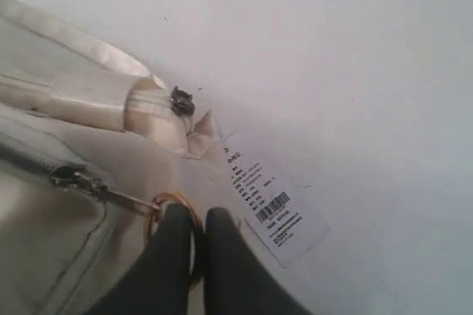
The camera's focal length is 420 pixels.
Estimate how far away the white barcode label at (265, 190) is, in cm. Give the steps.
True size ≈ 10.8 cm
Endpoints: (225, 140), (310, 247)
Apparent size = √((310 − 225)² + (247 − 140)²) = 137 px
Distance = focal length × true size ÷ apparent size = 420 × 10.8 ÷ 137 = 33.1 cm
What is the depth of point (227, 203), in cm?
33.7
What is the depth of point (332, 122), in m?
0.363
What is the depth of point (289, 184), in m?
0.346
